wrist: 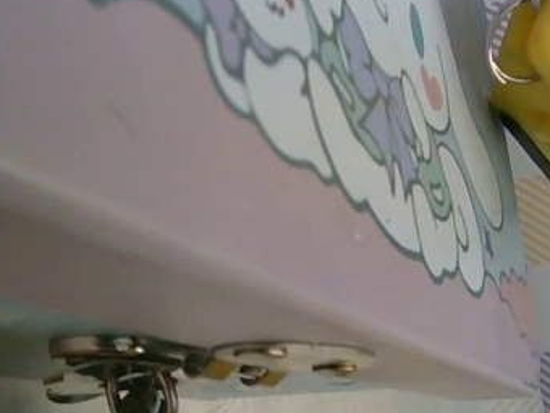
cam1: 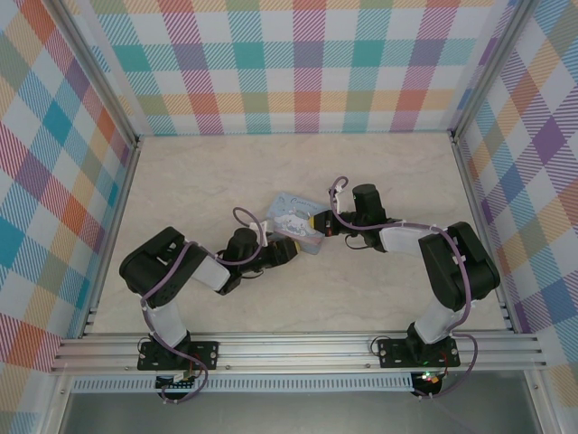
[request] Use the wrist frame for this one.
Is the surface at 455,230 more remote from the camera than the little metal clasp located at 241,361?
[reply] yes
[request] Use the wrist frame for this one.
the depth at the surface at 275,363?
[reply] 61 mm
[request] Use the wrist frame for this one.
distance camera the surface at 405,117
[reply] 77 mm
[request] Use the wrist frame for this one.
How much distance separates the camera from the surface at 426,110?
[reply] 87 mm
